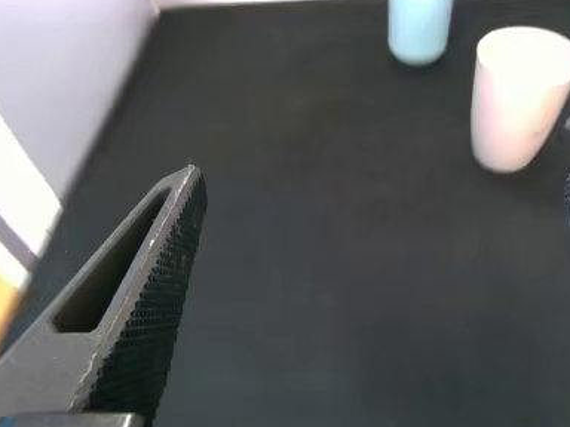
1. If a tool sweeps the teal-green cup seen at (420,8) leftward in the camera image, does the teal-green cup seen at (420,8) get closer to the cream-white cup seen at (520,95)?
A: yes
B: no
B: no
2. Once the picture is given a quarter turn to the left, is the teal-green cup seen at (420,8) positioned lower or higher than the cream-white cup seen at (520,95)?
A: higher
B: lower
B: lower
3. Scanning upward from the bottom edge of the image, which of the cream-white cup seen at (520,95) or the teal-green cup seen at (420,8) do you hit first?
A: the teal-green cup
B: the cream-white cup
B: the cream-white cup
